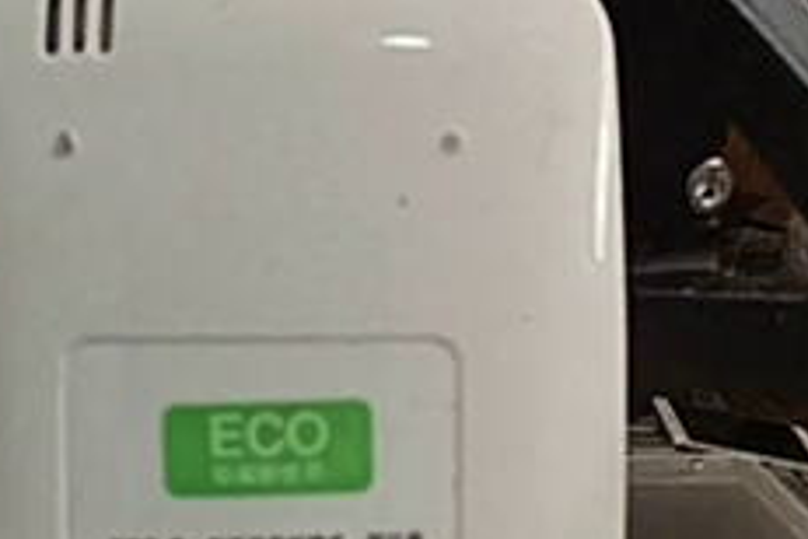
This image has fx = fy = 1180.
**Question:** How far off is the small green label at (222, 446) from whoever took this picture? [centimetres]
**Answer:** 8.4 centimetres

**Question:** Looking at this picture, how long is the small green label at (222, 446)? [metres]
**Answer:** 0.015 metres

